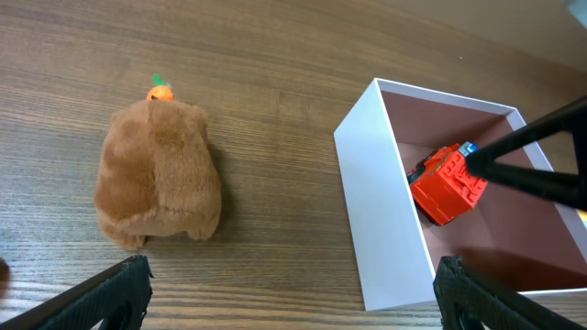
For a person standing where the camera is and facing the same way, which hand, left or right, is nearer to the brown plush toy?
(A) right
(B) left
(B) left
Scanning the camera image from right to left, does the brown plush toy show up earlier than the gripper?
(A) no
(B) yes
(A) no
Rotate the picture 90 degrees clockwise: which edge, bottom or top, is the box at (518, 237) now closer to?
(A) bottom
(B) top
(A) bottom
